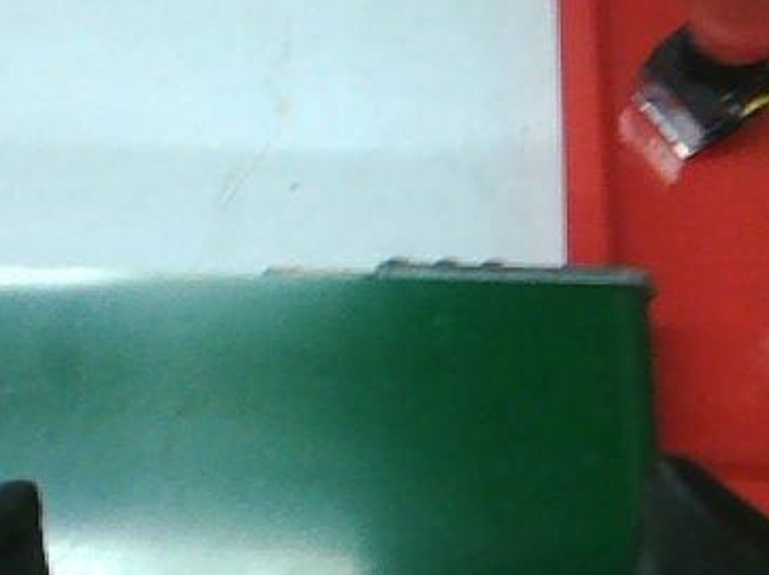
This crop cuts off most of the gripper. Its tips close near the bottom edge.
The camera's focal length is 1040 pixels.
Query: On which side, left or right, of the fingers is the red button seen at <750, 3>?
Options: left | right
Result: right
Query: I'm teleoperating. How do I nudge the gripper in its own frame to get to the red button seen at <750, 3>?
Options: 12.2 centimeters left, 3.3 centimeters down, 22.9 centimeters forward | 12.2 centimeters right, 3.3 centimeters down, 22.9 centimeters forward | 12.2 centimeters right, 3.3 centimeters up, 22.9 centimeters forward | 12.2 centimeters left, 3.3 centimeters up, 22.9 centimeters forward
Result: 12.2 centimeters right, 3.3 centimeters up, 22.9 centimeters forward
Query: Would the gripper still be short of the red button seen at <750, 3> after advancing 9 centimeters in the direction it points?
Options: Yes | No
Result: Yes
